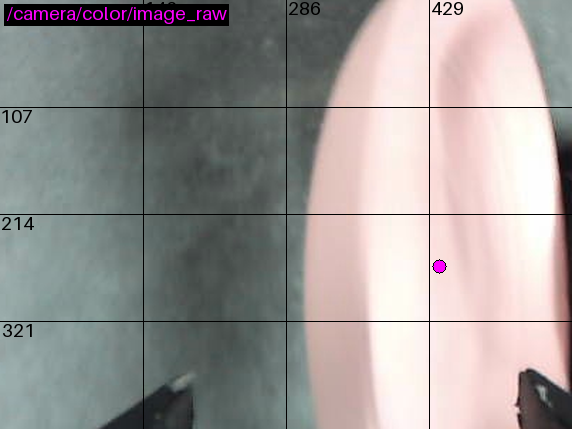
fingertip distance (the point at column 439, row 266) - 0.128 m.
